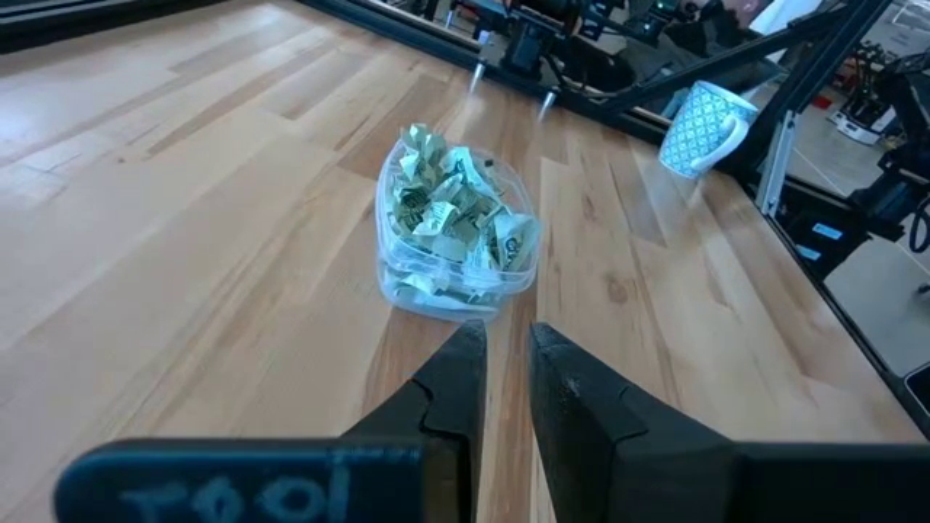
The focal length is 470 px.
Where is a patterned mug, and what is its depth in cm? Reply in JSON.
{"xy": [708, 131], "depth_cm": 58.6}
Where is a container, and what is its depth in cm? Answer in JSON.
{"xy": [404, 260], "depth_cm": 24.8}
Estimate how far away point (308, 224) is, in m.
0.301
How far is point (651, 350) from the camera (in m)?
0.318
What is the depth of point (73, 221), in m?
0.240
